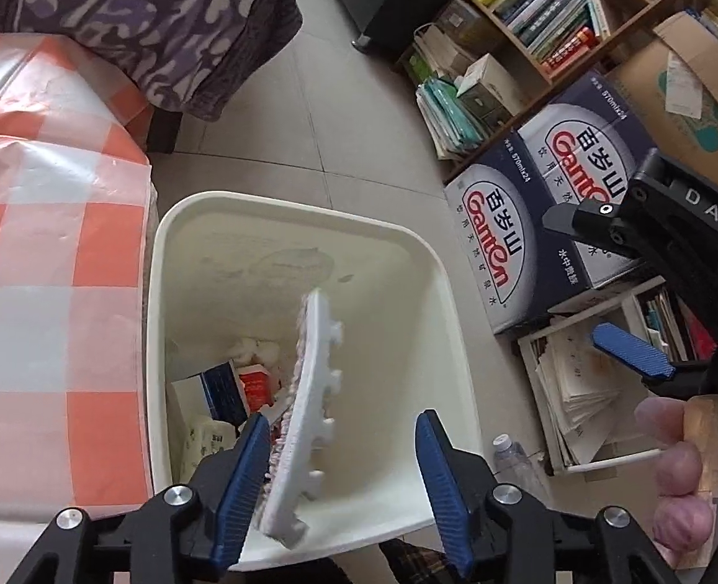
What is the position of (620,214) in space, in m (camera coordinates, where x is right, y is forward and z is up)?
(0.091, 0.110, 0.029)

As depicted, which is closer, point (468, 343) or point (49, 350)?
point (49, 350)

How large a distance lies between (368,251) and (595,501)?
89.6 cm

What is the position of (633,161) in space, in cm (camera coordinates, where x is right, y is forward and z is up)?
(45.7, 49.0, 22.8)

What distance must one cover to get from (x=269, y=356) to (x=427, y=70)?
2.895 feet

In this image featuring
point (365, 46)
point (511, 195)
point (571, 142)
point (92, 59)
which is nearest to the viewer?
point (92, 59)

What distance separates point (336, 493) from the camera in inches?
13.18

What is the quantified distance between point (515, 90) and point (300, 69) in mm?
512

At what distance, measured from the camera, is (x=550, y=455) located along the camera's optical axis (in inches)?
25.58

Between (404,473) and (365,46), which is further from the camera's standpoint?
(365,46)

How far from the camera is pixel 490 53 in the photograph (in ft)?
2.906

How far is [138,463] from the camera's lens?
14.3cm

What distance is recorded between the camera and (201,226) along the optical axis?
0.768 ft

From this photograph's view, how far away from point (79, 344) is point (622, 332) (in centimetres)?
29.7

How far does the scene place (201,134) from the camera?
1.874 feet

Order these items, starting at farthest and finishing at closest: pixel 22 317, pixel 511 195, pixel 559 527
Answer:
pixel 511 195, pixel 22 317, pixel 559 527

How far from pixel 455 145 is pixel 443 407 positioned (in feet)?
2.182

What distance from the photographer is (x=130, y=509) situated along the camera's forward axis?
132 mm

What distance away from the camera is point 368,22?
901 mm

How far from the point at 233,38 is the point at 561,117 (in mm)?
582

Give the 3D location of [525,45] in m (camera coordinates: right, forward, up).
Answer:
(0.393, 0.699, 0.588)

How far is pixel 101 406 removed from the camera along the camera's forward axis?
14.5 centimetres

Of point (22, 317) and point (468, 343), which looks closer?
point (22, 317)
